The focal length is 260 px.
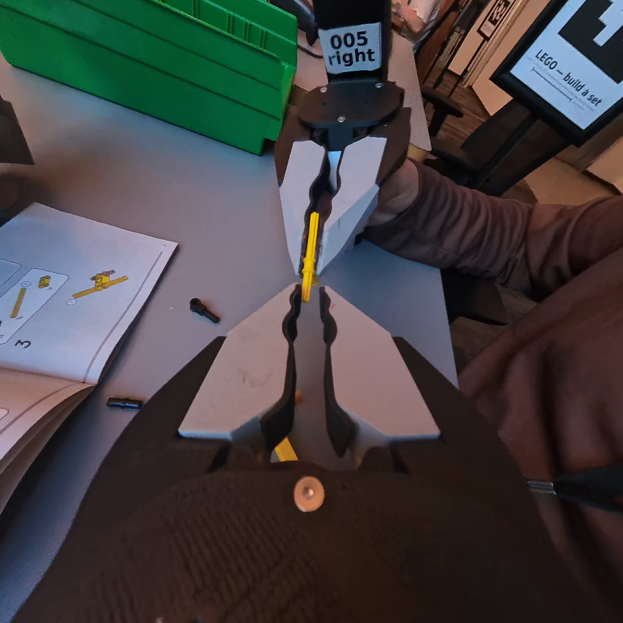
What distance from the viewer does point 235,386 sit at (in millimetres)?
76

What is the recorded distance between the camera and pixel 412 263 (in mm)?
318

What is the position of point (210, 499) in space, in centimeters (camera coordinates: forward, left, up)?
(4.9, 1.9, -3.5)

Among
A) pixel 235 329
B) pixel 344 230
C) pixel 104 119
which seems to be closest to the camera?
pixel 235 329

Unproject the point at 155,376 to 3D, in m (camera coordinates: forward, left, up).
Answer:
(0.162, 0.096, -0.041)

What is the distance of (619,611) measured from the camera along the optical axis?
151 millimetres

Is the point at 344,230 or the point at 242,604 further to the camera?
the point at 344,230

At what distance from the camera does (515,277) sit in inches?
13.15

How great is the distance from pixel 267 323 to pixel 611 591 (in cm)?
26.0

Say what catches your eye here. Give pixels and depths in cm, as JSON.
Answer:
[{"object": "green bin", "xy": [152, 67], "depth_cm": 26.2}, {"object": "axle", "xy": [311, 249], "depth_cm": 14.7}, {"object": "eye", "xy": [204, 310], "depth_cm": 18.9}, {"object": "short black pin", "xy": [124, 403], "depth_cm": 14.6}, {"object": "open instruction booklet", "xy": [84, 303], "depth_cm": 16.8}]

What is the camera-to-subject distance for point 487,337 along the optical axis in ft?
4.71

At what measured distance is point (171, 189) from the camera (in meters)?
0.25

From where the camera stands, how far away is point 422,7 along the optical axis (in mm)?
1973

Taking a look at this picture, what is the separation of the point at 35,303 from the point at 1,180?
0.396 feet

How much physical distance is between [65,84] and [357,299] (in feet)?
1.28

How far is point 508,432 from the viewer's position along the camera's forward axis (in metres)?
0.23

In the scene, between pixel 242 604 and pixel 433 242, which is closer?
pixel 242 604

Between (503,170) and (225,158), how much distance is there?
0.90 metres
